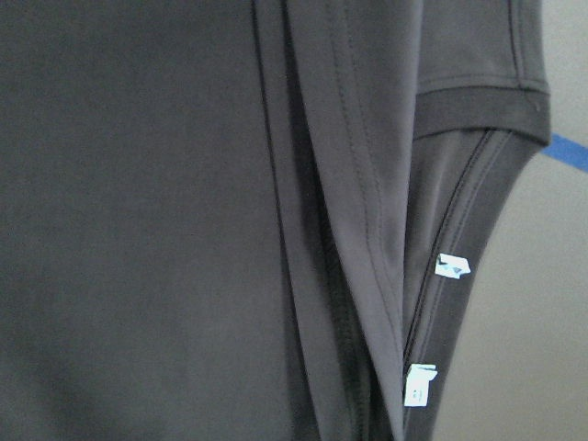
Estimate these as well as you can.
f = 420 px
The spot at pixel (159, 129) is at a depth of six inches.
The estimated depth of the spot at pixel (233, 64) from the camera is six inches.
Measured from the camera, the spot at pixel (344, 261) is six inches away.
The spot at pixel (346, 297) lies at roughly seven inches from the camera.
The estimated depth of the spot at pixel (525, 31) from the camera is seven inches.
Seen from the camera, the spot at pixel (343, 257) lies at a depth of six inches.
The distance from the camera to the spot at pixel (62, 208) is six inches.
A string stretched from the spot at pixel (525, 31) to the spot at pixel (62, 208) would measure seven inches.
